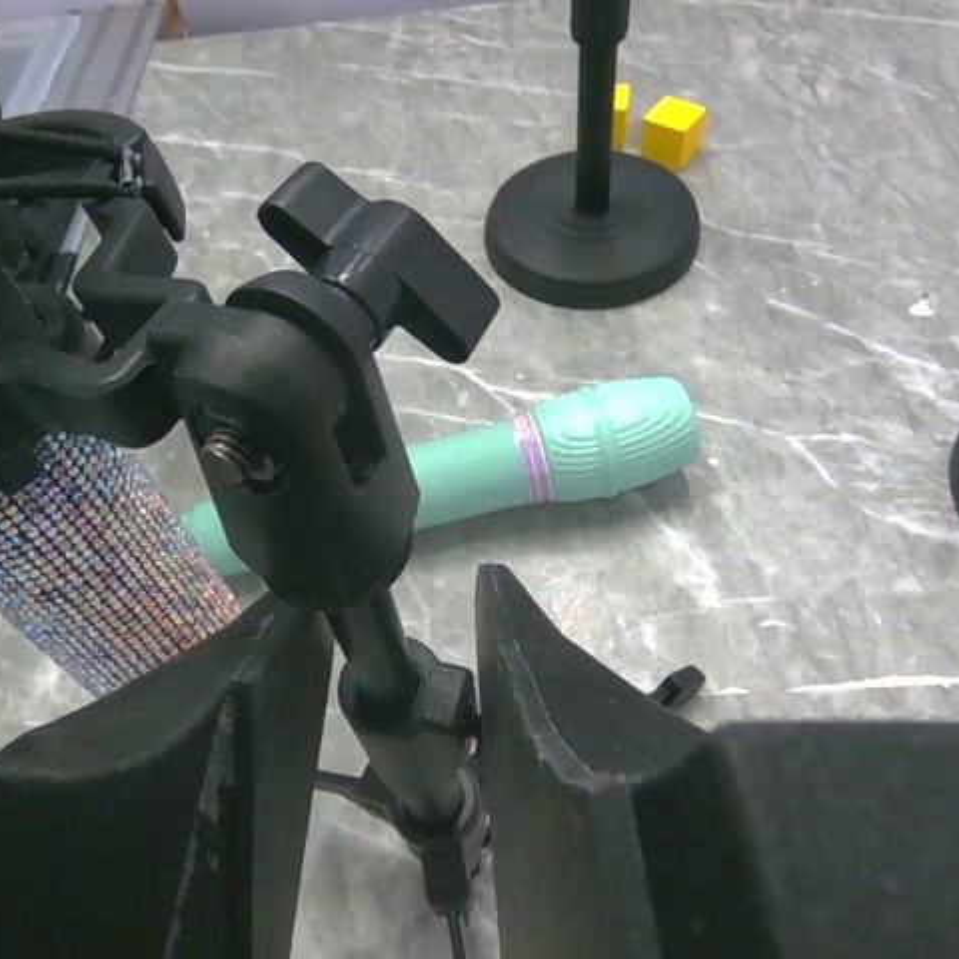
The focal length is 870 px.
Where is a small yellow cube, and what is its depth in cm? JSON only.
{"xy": [674, 124], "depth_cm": 46.2}
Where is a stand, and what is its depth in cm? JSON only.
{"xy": [590, 238], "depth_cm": 43.0}
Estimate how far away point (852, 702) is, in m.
0.303
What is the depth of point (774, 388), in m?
0.386
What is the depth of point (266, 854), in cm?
9.1
